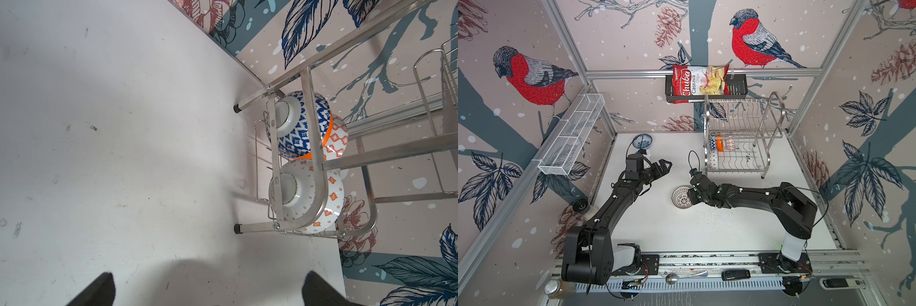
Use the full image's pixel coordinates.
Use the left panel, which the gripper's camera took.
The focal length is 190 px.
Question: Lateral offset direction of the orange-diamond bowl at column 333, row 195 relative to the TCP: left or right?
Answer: right

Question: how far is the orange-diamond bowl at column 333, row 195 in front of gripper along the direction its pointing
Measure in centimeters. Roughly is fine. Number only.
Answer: 16

